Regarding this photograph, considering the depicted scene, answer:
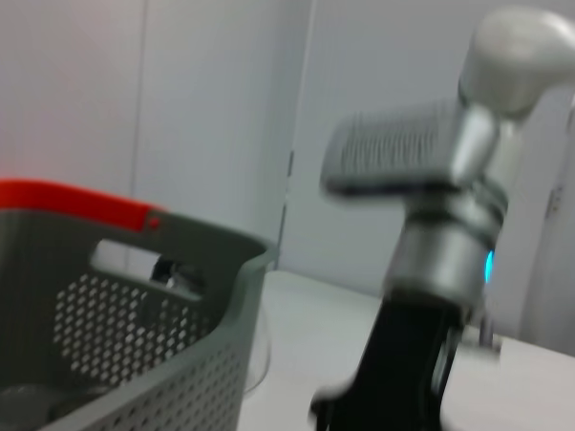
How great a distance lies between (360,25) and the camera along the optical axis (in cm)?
88.6

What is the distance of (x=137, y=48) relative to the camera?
1.903ft

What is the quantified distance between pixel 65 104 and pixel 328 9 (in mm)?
511

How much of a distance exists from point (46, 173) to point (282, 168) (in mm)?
468

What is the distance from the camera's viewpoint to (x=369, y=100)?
0.900 metres

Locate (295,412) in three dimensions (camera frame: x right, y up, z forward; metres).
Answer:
(0.008, -0.187, 0.554)

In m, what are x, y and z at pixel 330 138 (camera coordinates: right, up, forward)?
(0.069, 0.124, 0.930)

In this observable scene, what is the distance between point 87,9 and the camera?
0.515m

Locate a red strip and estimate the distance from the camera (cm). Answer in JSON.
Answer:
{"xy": [57, 193], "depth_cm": 47.9}

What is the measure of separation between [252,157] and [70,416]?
24.69 inches

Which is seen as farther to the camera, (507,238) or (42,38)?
(507,238)

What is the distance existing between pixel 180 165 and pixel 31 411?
0.312 metres

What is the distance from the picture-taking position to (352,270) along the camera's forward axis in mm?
953

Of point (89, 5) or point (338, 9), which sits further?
point (338, 9)

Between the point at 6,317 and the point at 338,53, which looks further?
the point at 338,53

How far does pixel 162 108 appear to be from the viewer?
63.4 centimetres

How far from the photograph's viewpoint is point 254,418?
53.3 cm

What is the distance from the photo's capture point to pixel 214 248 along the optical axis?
436mm
